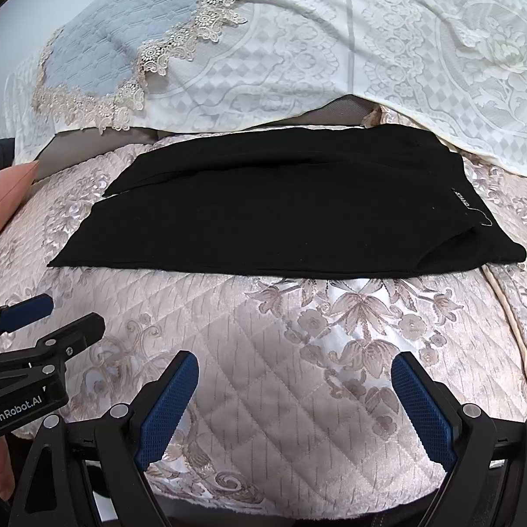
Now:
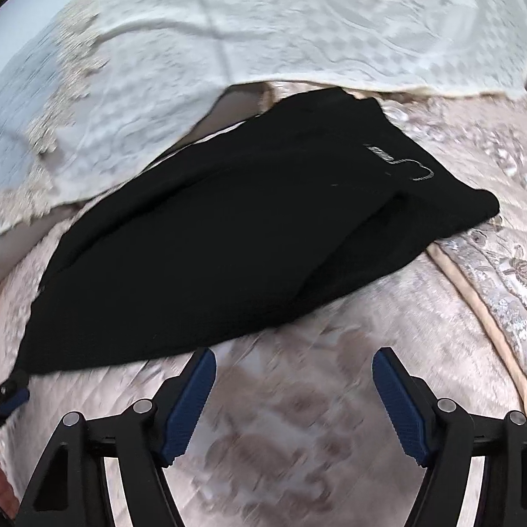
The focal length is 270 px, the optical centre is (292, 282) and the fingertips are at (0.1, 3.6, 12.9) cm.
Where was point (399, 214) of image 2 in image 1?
[468, 241]
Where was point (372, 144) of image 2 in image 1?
[457, 190]
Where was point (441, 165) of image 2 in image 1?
[496, 221]
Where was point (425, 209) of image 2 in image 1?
[486, 243]
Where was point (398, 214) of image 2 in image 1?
[468, 241]
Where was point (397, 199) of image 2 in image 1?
[470, 232]
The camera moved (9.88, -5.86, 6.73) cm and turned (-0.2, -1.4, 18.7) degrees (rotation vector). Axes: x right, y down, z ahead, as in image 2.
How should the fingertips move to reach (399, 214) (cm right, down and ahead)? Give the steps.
In image 1: (468, 241)
Lens distortion: too large to triangulate
Depth by eye: about 15.8 cm
Right of the camera: about 6.8 cm
Down from the camera: about -4.3 cm
Offset = (right, down, depth) - fingertips = (6.8, -4.3, 15.8) - (0.1, 3.6, 12.9) = (6.7, -7.9, 2.9) cm
If I closed now, would that point be between the fingertips? no
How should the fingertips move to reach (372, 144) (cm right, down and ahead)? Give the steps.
In image 1: (457, 190)
Lens distortion: too large to triangulate
Depth by eye: about 21.8 cm
Right of the camera: about 7.5 cm
Down from the camera: about -12.7 cm
Offset = (right, down, depth) - fingertips = (7.5, -12.7, 21.8) - (0.1, 3.6, 12.9) = (7.4, -16.3, 8.9) cm
If I closed now, would that point be between the fingertips? no
